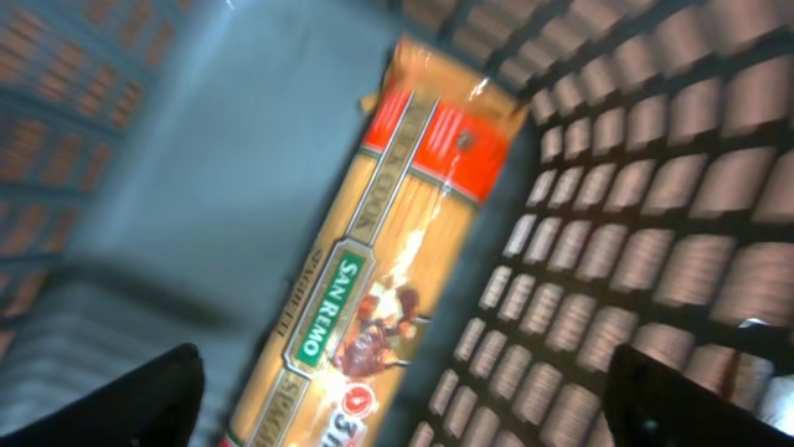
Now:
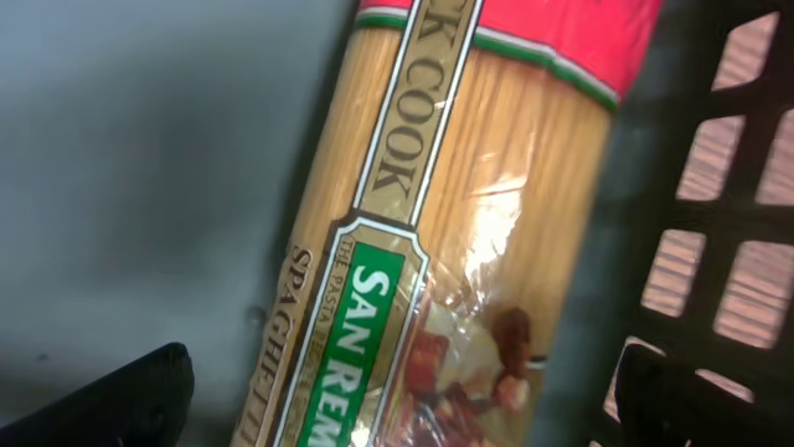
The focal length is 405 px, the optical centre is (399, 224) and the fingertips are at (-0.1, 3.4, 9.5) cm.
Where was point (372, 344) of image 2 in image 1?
[345, 296]
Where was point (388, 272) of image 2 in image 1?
[357, 264]
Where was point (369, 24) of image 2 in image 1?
[364, 153]
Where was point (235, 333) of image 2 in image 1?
[275, 288]
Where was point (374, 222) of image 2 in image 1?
[354, 242]
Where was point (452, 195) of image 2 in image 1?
[391, 235]
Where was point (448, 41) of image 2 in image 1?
[398, 168]
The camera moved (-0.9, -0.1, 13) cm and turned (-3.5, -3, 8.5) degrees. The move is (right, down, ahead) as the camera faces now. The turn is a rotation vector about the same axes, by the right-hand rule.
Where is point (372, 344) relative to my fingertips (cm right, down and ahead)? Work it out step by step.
In image 1: (345, 296)
Lens distortion: small
Without the rotation = (345, 296) rotated by (3.5, 3, -8.5) degrees = (376, 276)
Shift in y = 276 - 344 = -68 px
Pixels from centre = 276 - 224 = 52 px
Depth = (focal length * move down - pixels from centre * move ahead) / shift = (405 * (-0.1) - 52 * 13) / (-68) = (-40.5 - 676) / (-68) = -716.5 / (-68) = 10.5 cm
Right of the camera = (x - centre x) * depth / focal length = (372 - 399) * 10.5 / 405 = -0.7 cm
Down from the camera = (y - centre y) * depth / focal length = (344 - 224) * 10.5 / 405 = 3.1 cm
Offset = (right, down, depth) - fingertips = (-0.7, 3.1, 10.5) - (-0.1, 3.4, 9.5) = (-0.6, -0.3, 1.0) cm
Between the fingers? maybe
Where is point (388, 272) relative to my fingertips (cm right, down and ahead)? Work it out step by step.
In image 1: (357, 264)
Lens distortion: small, but the shift is too small to rely on once the turn is undone
Estimated depth: about 9.5 cm
Right of the camera = (x - centre x) * depth / focal length = (388 - 399) * 9.5 / 405 = -0.3 cm
Down from the camera = (y - centre y) * depth / focal length = (272 - 224) * 9.5 / 405 = 1.1 cm
Offset = (right, down, depth) - fingertips = (-0.3, 1.1, 9.5) - (-0.1, 3.4, 9.5) = (-0.2, -2.3, 0.0) cm
Between the fingers? no
